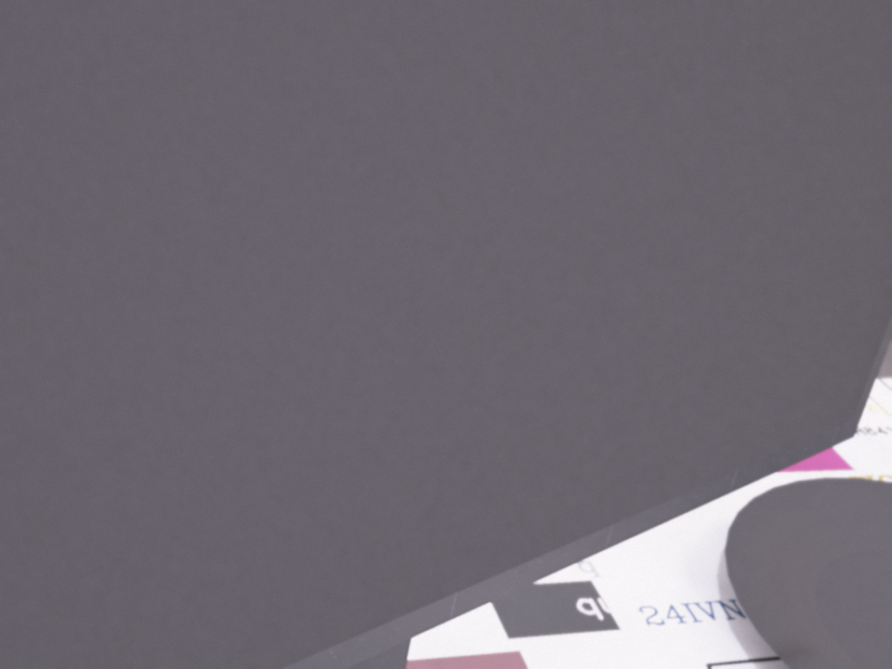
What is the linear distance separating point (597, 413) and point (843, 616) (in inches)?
13.37

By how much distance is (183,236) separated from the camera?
0.215m

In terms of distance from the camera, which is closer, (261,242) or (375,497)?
(261,242)

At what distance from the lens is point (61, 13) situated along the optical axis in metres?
0.182

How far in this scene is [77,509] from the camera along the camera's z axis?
228 mm

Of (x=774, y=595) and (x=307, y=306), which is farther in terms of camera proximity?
(x=774, y=595)

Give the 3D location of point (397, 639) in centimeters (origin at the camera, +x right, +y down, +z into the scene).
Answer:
(-1.3, 8.4, 32.2)

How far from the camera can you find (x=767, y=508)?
2.187 feet

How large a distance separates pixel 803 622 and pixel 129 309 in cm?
46.9

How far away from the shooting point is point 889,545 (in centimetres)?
67.4

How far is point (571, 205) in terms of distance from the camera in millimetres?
287

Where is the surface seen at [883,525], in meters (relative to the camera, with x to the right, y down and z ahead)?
(0.255, 0.111, 0.685)

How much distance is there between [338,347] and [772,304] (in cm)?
17.8

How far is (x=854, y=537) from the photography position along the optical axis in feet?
2.206

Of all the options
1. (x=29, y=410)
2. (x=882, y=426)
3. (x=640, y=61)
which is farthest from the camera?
(x=882, y=426)

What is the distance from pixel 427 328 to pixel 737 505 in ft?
1.540

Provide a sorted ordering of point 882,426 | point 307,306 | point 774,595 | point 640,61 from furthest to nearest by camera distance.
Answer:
point 882,426 → point 774,595 → point 640,61 → point 307,306

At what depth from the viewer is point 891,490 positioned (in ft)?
2.321

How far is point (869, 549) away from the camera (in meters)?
0.669

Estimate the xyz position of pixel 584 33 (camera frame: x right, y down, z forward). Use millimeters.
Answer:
(31, -67, 262)

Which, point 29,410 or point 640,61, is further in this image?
point 640,61

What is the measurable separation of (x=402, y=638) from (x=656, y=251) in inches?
5.00

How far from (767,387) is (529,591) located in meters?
0.229
